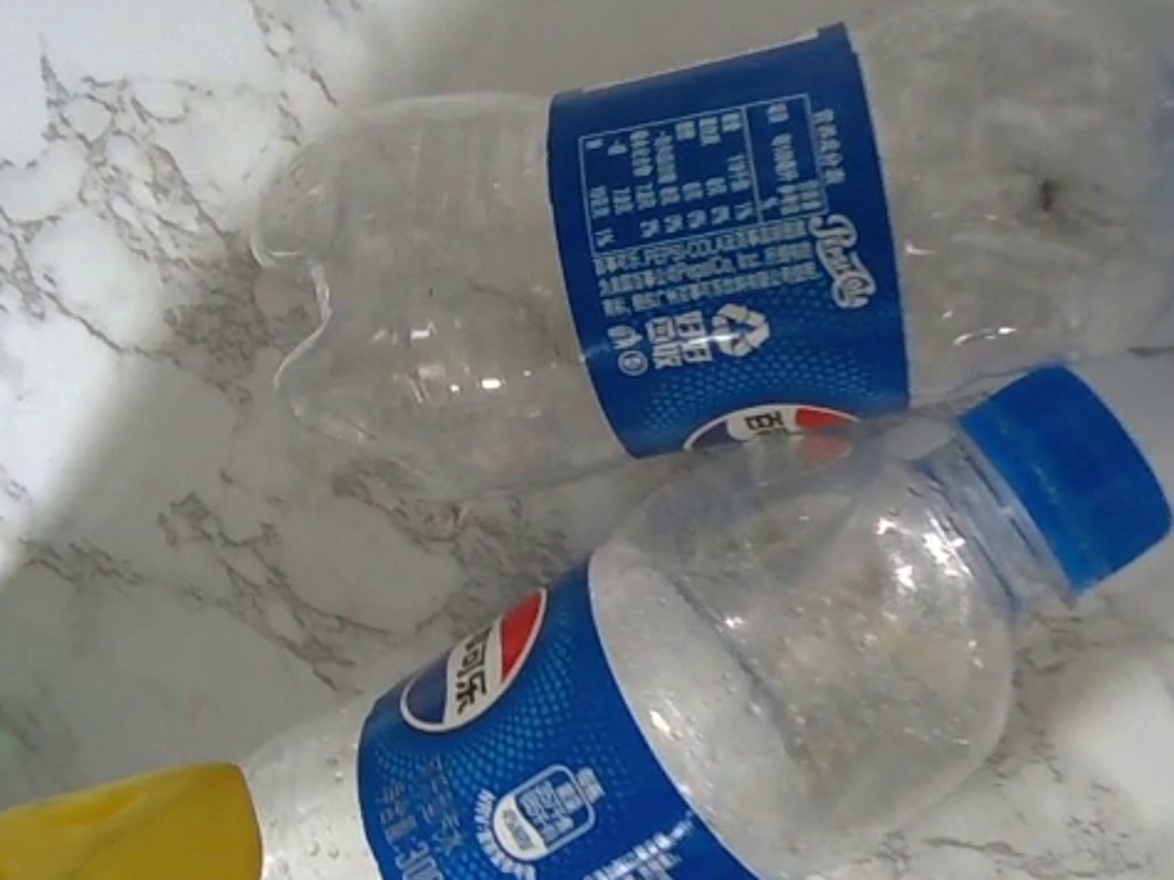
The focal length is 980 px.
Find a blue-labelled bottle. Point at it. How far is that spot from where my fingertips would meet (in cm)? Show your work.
Where the fingertips would meet: pixel (725, 821), depth ≈ 9.3 cm
Blue-labelled bottle: pixel (863, 221), depth ≈ 11.8 cm
Forward = object depth - fingertip depth = 11.8 - 9.3 = 2.5 cm
Right of the fingertips ≈ 1.7 cm
Down from the fingertips ≈ -6.3 cm
Total distance = √(forward² + right² + down²) = √(2.5² + 1.7² + (-6.3)²) = 7.0 cm
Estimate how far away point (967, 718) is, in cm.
12.9
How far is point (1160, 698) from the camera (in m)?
0.162
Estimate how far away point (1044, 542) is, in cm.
12.7
